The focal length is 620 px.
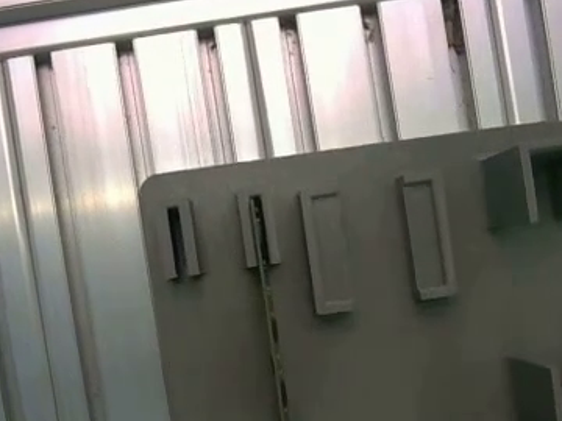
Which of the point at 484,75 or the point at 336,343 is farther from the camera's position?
the point at 484,75

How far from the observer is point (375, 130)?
0.31 meters

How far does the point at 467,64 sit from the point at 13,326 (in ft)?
0.83

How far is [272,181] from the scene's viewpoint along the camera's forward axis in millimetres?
293

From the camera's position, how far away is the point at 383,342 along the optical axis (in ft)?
0.95

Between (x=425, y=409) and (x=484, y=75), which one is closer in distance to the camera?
(x=425, y=409)

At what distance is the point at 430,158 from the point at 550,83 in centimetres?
7.3

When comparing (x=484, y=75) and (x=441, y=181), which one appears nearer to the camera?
(x=441, y=181)

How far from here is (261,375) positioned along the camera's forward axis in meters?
0.28

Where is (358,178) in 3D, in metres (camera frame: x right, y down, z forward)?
(0.036, -0.014, 0.296)

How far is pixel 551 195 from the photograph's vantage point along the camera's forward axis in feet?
0.99

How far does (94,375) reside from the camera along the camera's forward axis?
0.936 feet

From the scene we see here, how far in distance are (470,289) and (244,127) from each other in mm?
132

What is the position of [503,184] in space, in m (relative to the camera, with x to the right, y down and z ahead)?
(0.098, -0.011, 0.282)

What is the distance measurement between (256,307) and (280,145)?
0.08 meters

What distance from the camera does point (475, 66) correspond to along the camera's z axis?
314mm

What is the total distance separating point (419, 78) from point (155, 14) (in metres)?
0.13

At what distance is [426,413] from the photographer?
288mm

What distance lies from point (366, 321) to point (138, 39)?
0.569 feet

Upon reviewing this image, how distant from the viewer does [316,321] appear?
28.8cm

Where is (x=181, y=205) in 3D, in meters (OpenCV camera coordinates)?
(-0.043, -0.002, 0.266)
